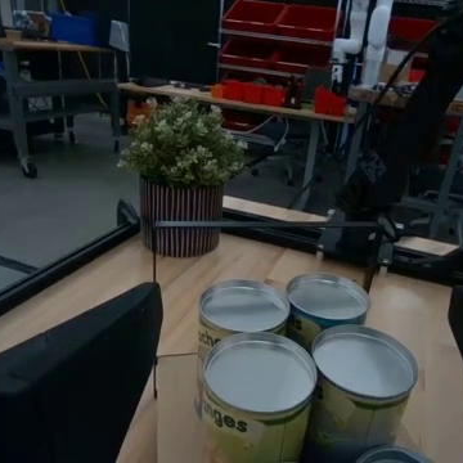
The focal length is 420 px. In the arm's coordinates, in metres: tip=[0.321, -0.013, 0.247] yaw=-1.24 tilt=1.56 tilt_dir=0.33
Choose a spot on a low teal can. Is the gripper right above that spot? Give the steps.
Low teal can: at (329, 301)
Spot straight below the gripper: below the picture
Error right in the picture ≈ 0.047 m
Error up in the picture ≈ 0.196 m
Picture right, in the arm's axes = (cos(yaw), sin(yaw)) = (cos(-1.24), sin(-1.24)) = (0.325, -0.946)
Picture up, in the arm's axes = (-sin(yaw), cos(yaw)) = (0.946, 0.325)
Move = error right * picture right + error up * picture up = 0.047 * (0.325, -0.946) + 0.196 * (0.946, 0.325) = (0.201, 0.019) m
New position = tip + move = (0.321, -0.013) + (0.201, 0.019) = (0.522, 0.006) m
Length of the move = sqrt(0.201^2 + 0.019^2) = 0.202 m
Lined up (within 0.02 m)? 0.202 >= 0.02, so no
